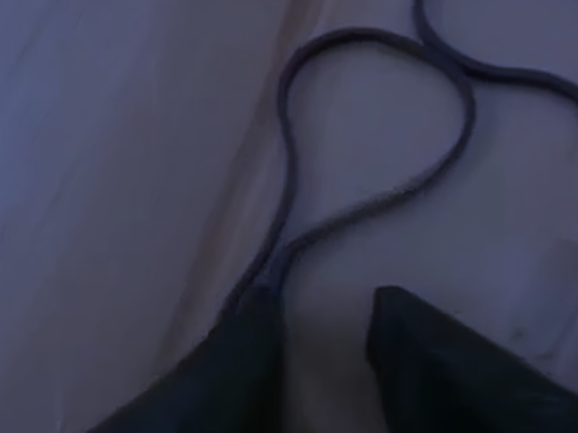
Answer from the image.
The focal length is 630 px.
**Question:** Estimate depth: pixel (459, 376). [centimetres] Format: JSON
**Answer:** {"value_cm": 7.2}

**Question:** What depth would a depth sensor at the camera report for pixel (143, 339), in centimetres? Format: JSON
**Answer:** {"value_cm": 10.2}

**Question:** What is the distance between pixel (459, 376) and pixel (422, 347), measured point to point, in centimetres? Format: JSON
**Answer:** {"value_cm": 0.9}

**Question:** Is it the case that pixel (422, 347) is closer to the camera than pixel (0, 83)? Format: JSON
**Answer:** {"value": true}

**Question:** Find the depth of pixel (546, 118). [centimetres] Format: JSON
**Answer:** {"value_cm": 9.6}

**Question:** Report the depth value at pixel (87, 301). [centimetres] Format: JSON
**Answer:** {"value_cm": 10.5}

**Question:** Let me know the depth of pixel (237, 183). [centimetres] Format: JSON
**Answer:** {"value_cm": 10.4}

